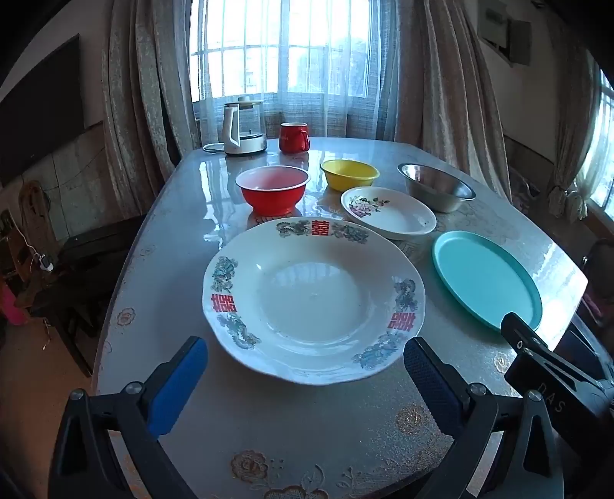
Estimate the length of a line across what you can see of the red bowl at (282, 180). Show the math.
True size ≈ 9.0 cm
Edge pixels: (242, 192), (305, 189)
Size in the image = √((305 − 242)² + (192 − 189)²) = 63 px
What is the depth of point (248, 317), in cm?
19.1
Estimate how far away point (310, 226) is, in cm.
27.4
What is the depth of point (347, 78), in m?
0.892
